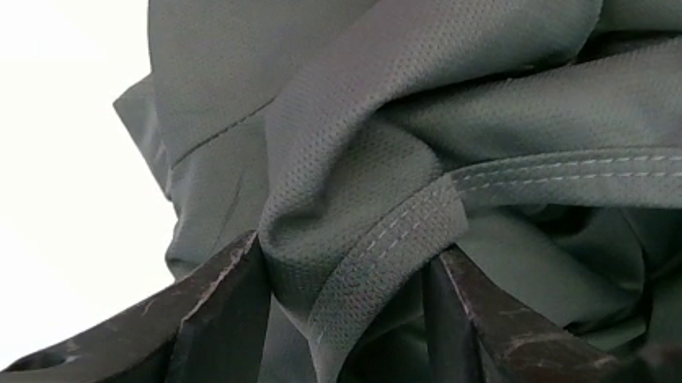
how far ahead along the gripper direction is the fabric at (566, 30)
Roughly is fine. Along where the gripper points, the separation between its tips and the fabric at (566, 30) is 3 centimetres.
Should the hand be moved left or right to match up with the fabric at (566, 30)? To line up with the fabric at (566, 30), the gripper must shift right.
